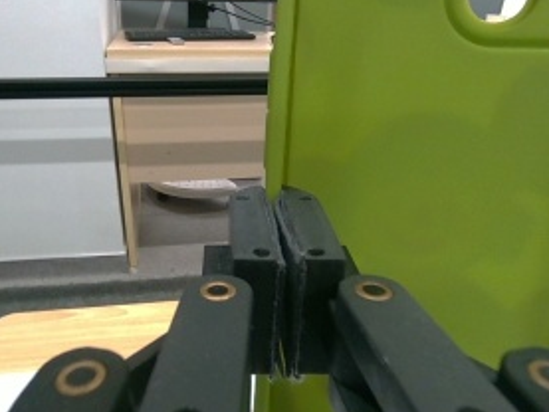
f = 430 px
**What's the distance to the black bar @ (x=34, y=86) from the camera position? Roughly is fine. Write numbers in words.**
Eighty-seven centimetres.

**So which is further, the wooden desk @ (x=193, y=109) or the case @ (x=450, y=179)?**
The wooden desk.

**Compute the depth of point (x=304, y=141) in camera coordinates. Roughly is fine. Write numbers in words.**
Fifteen centimetres.

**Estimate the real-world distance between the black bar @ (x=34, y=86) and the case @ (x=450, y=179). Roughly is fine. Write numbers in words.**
Ninety-five centimetres.

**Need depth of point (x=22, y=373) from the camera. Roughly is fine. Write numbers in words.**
Thirty-two centimetres.

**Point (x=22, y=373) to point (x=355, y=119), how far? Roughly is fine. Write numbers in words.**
Thirty-two centimetres.

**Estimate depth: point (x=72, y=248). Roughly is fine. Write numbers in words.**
One hundred thirty-eight centimetres.

